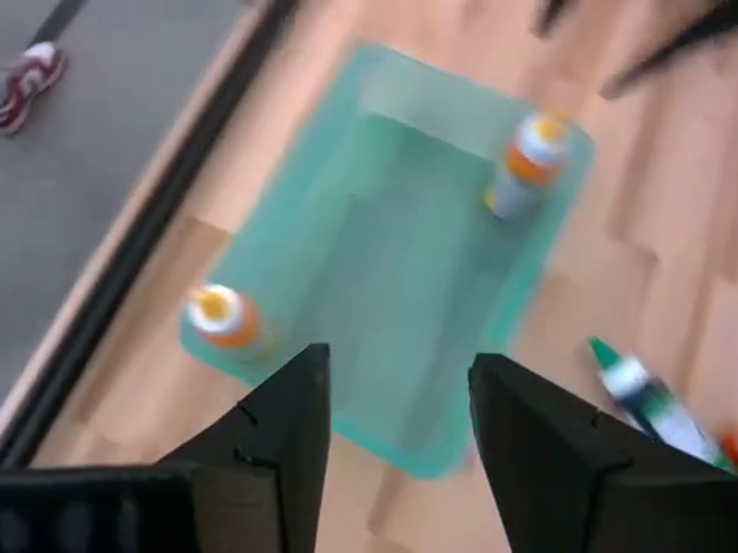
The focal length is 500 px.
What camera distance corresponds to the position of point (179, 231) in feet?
1.273

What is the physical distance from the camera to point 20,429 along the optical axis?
33.6 centimetres

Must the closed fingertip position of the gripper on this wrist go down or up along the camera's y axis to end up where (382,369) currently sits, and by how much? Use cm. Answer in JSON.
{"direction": "down", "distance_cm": 4.6}

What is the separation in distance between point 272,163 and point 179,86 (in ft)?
3.993

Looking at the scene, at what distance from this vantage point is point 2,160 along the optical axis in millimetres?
1369

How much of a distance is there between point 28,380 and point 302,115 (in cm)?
28.7

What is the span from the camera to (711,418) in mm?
346

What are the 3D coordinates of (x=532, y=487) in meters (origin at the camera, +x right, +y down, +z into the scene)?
(0.026, 0.033, 0.078)

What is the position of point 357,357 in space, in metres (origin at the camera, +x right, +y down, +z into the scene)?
(-0.008, 0.058, 0.359)

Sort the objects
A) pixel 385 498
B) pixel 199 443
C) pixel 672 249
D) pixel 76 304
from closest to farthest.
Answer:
1. pixel 199 443
2. pixel 385 498
3. pixel 76 304
4. pixel 672 249

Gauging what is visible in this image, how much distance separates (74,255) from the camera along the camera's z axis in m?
1.282

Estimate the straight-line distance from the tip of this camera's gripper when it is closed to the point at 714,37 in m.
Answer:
0.220

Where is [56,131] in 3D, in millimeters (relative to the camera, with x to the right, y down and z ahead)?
(-890, -413, 1392)

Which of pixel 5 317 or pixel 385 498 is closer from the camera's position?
pixel 385 498

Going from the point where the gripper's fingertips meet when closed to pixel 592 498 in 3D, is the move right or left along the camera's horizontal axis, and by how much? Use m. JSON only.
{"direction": "right", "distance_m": 0.020}

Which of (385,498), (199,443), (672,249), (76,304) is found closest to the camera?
(199,443)

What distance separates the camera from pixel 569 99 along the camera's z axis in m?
0.423

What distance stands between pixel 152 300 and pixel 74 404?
0.298ft

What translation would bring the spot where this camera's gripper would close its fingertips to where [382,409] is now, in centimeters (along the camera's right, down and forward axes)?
(0.1, 7.3, 23.9)

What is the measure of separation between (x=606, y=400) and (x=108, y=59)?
1638mm

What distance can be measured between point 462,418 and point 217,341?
0.577ft

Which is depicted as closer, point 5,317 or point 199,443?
point 199,443

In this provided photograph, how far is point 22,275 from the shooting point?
127.0 cm

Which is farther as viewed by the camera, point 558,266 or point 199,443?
point 558,266

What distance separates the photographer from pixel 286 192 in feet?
1.304

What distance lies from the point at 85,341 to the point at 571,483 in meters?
0.366

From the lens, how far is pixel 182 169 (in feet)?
1.261
